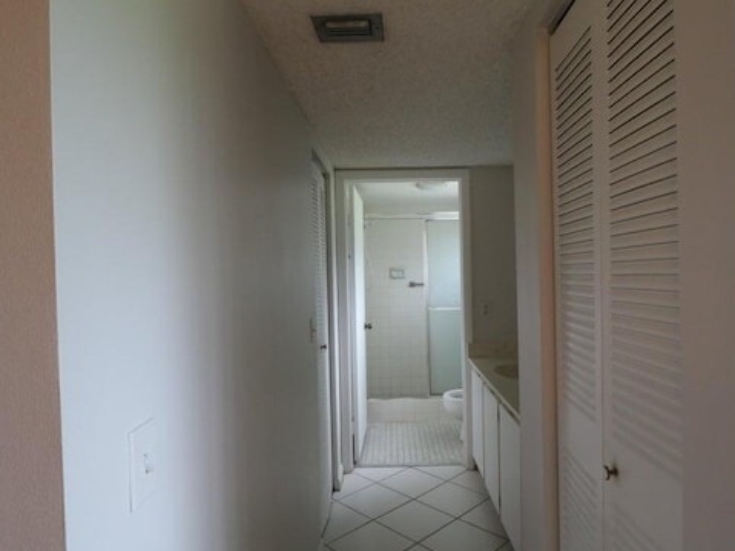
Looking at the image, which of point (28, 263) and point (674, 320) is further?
point (674, 320)

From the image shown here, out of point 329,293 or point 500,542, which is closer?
point 500,542

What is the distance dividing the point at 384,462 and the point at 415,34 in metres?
3.04

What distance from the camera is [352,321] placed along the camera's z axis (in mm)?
3480

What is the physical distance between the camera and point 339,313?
11.0ft

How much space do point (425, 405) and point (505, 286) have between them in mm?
1951

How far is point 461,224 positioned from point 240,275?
244 cm

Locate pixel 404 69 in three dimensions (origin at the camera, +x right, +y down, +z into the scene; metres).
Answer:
(0.14, -0.76, 1.74)

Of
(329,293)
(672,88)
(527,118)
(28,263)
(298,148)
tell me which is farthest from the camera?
(329,293)

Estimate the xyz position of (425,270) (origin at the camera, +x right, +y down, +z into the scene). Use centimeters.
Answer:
(67, -5, 521)

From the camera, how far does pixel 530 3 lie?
4.31ft

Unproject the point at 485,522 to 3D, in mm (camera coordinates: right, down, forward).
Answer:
(680, 1414, 2621)

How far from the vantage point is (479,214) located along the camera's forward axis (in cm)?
338

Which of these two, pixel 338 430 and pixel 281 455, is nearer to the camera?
pixel 281 455

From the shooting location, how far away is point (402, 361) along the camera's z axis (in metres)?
5.17

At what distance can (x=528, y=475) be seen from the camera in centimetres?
158

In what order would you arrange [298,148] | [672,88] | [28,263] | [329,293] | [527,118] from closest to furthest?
[28,263] → [672,88] → [527,118] → [298,148] → [329,293]

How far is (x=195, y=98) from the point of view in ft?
3.30

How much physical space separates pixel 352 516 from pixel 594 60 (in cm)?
269

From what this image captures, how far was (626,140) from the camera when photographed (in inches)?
35.4

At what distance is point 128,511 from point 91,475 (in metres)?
0.12

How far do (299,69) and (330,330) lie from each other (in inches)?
69.4

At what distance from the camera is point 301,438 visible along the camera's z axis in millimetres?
1980
